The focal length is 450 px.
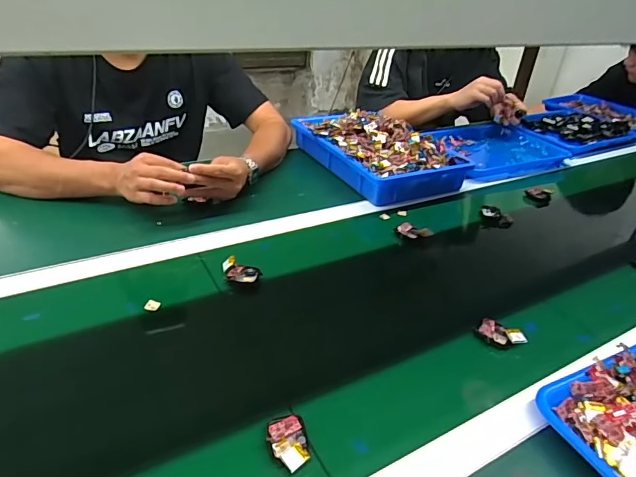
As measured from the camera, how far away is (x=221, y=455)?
1.524 ft

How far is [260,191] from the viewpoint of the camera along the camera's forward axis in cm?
84.8

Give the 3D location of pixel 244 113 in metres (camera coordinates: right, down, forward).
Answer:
(-0.170, -0.289, 1.031)

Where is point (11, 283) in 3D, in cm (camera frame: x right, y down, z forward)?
(-39.5, 5.9, 57.5)

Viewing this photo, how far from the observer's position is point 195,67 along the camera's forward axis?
94.9cm

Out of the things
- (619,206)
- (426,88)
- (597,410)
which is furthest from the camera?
(619,206)

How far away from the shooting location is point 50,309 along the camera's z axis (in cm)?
54.7

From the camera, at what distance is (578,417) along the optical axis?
17.41 inches

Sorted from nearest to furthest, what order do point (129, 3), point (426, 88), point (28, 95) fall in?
point (28, 95) → point (129, 3) → point (426, 88)

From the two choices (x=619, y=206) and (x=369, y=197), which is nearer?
(x=369, y=197)

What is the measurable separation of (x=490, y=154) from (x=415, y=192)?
0.480 metres

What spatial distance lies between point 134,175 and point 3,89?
1.108 ft

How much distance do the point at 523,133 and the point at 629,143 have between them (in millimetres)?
305

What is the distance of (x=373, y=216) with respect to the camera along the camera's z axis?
0.818 m

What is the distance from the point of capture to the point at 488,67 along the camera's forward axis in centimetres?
137.7

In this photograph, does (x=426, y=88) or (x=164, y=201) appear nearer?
(x=164, y=201)

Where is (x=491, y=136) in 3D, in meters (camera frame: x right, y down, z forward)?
(0.458, -0.270, 1.179)

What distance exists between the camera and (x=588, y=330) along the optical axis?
598mm

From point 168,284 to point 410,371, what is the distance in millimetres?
333

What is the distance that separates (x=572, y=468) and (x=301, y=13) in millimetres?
868

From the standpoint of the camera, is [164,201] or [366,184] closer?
[164,201]

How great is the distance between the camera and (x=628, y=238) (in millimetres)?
1566

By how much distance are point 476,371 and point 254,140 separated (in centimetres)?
61.5
